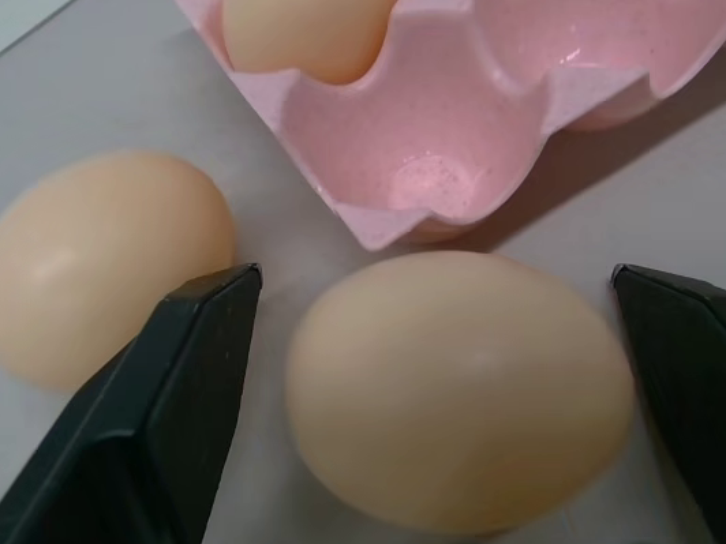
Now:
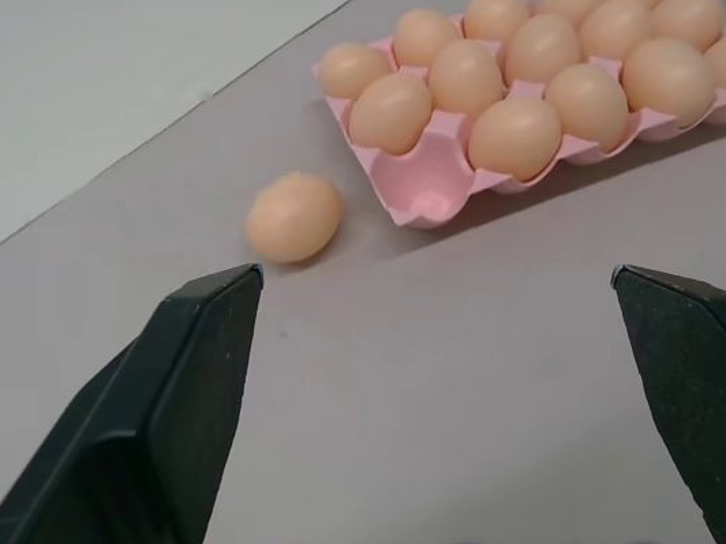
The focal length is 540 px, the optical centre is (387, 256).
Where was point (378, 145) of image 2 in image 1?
[290, 63]
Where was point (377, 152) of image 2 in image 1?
[289, 78]
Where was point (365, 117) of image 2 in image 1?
[247, 7]
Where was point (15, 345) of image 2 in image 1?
out of view
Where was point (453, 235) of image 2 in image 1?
[501, 246]
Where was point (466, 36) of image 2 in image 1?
out of view
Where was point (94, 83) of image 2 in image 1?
out of view
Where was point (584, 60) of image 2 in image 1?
out of view
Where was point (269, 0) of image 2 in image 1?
out of view
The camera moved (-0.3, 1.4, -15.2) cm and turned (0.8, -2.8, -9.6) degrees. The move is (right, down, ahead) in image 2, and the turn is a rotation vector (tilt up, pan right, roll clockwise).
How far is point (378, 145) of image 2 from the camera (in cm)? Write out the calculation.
Match in image 1: (290, 63)
Lens distortion: small
Corrected for the turn = (290, 63) rotated by (-0.8, 2.8, 9.6) degrees = (350, 61)
Shift in y = 61 - 145 = -84 px
Pixels from centre = 61 - 256 = -195 px
Depth = (focal length × move down - pixels from centre × move ahead) / shift = (540 × 1.4 - (-195) × (-15.2)) / (-84) = (756 - 2964) / (-84) = -2208 / (-84) = 26.3 cm
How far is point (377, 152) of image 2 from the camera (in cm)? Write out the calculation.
Match in image 1: (289, 78)
Lens distortion: small
Corrected for the turn = (289, 78) rotated by (-0.8, 2.8, 9.6) degrees = (346, 76)
Shift in y = 76 - 152 = -76 px
Pixels from centre = 76 - 256 = -180 px
Depth = (focal length × move down - pixels from centre × move ahead) / shift = (540 × 1.4 - (-180) × (-15.2)) / (-76) = (756 - 2736) / (-76) = -1980 / (-76) = 26.1 cm
